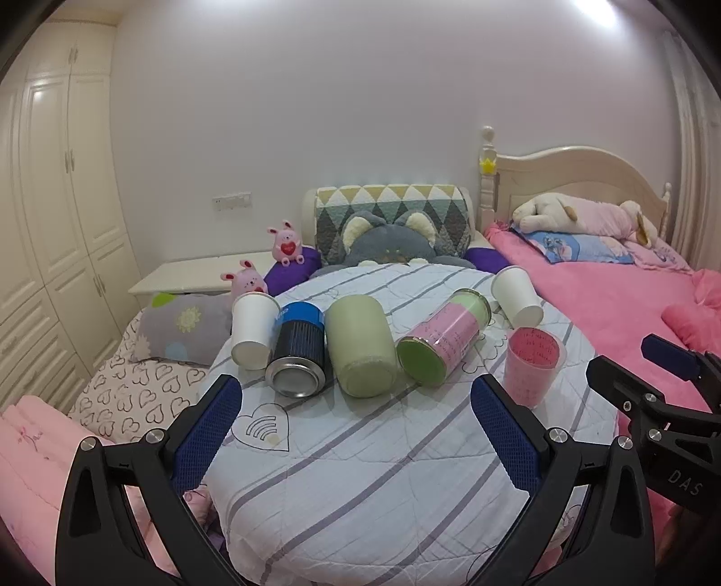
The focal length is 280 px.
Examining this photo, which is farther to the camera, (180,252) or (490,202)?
(180,252)

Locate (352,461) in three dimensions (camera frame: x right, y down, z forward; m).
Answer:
(-0.001, 0.146, 0.214)

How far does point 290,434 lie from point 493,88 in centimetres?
147.4

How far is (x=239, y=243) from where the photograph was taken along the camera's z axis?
1426mm

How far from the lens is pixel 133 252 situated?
1.479m

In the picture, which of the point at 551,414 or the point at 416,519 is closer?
the point at 416,519

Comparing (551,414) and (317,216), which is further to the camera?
(317,216)

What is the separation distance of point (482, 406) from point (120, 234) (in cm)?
209.6

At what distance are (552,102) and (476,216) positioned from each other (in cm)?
80.5

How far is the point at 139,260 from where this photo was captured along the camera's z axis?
1.511 meters

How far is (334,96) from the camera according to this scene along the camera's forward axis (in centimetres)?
101.0

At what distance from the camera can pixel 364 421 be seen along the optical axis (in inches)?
9.99

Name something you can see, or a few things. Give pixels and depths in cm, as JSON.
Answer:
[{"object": "pale green cup", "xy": [361, 345], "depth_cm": 27.0}, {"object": "striped cloth", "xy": [361, 473], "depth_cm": 20.3}, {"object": "white paper cup", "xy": [253, 331], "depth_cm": 31.0}]

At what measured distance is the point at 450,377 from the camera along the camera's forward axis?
0.295 metres

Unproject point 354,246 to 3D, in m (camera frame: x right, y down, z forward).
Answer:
(0.001, -0.183, 1.026)

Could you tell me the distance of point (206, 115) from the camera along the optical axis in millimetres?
1049

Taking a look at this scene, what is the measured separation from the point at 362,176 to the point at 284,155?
388 millimetres

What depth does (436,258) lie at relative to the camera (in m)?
1.002
